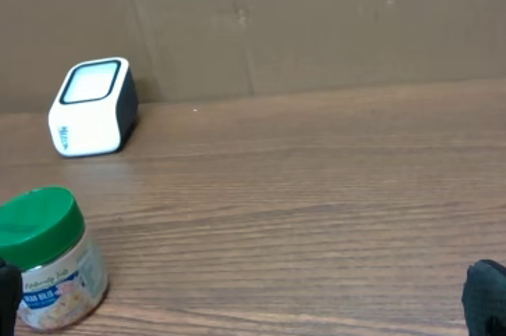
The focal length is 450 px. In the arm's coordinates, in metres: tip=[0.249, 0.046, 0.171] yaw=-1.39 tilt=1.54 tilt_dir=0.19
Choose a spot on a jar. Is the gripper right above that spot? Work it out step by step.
Jar: pixel (34, 233)
Spot straight below the gripper: below the picture
Offset right in the picture ≈ -0.163 m
Offset up in the picture ≈ 0.158 m
Picture right, in the arm's axes = (cos(yaw), sin(yaw)) = (cos(-1.39), sin(-1.39)) = (0.180, -0.984)
Picture up, in the arm's axes = (-sin(yaw), cos(yaw)) = (0.984, 0.180)
Move = offset right × picture right + offset up × picture up = -0.163 × (0.180, -0.984) + 0.158 × (0.984, 0.180) = (0.126, 0.189) m
New position = tip + move = (0.249, 0.046) + (0.126, 0.189) = (0.375, 0.235) m
Distance to move = √(0.126² + 0.189²) = 0.227 m
Lined up (within 0.02 m)? 0.227 ≥ 0.02, so no
